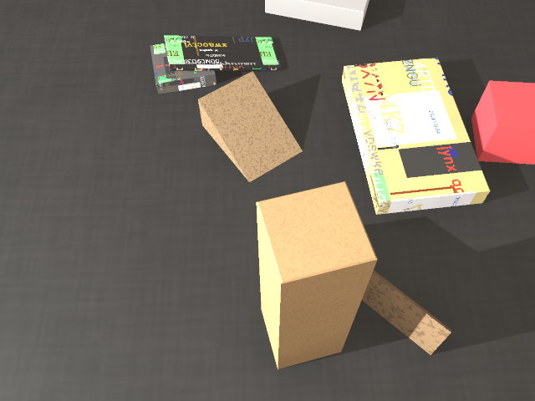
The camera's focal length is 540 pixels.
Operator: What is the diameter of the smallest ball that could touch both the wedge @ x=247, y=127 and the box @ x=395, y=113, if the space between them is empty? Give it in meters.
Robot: 0.047 meters
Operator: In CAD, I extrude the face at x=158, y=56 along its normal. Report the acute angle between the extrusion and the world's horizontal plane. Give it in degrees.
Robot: 90 deg
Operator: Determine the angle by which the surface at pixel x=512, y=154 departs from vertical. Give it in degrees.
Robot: 0 deg
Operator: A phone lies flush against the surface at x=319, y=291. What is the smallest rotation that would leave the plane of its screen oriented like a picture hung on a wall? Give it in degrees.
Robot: 0 deg
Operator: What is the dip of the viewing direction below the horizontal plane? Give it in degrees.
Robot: 59 deg
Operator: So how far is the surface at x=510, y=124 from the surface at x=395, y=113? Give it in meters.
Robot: 0.087 meters
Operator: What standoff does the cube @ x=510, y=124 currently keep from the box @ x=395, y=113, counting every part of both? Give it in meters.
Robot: 0.009 meters
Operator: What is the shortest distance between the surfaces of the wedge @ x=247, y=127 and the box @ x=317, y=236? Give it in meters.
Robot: 0.105 meters
